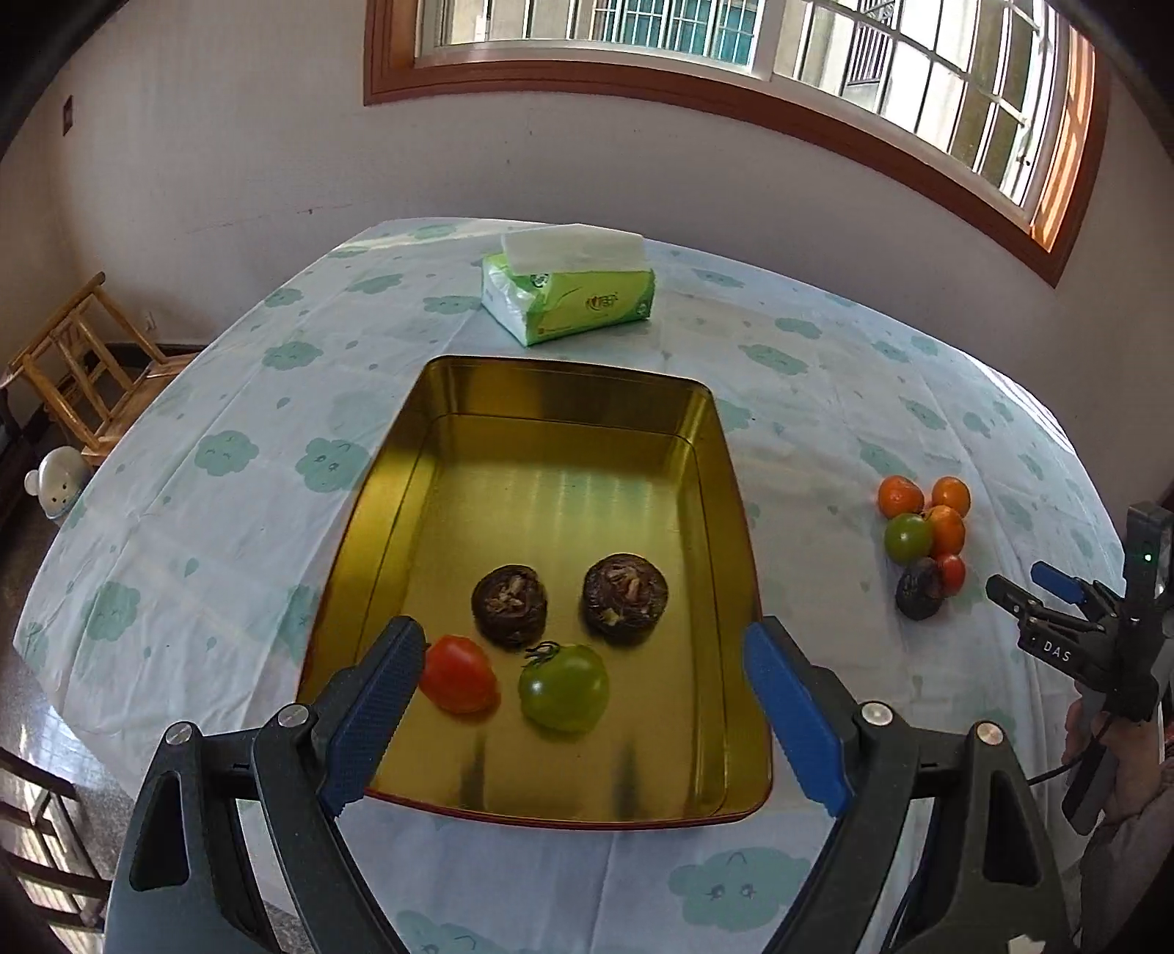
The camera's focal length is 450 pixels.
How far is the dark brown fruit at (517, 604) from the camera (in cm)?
20.4
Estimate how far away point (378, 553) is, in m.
0.218
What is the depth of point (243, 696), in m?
0.162
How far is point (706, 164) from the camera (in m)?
0.626
